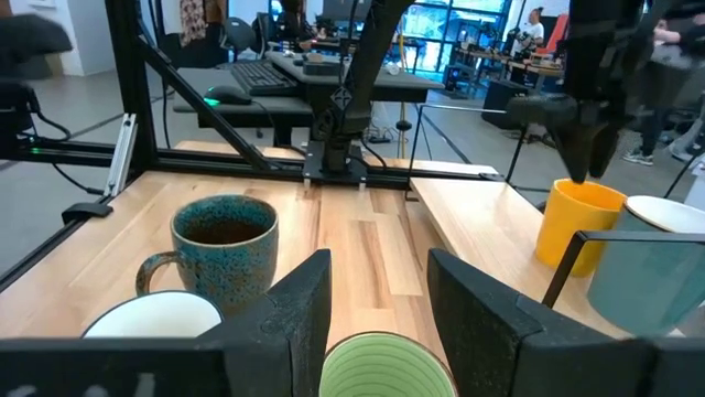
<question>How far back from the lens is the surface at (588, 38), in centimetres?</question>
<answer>32.9 cm</answer>
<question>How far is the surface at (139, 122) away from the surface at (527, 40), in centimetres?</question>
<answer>482.7 cm</answer>
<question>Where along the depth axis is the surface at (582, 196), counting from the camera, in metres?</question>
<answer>0.456 m</answer>
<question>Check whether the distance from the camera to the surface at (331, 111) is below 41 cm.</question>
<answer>no</answer>
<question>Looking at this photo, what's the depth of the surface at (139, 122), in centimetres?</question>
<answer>64.4 cm</answer>
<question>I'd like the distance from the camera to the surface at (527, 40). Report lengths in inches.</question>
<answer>170.0 in</answer>
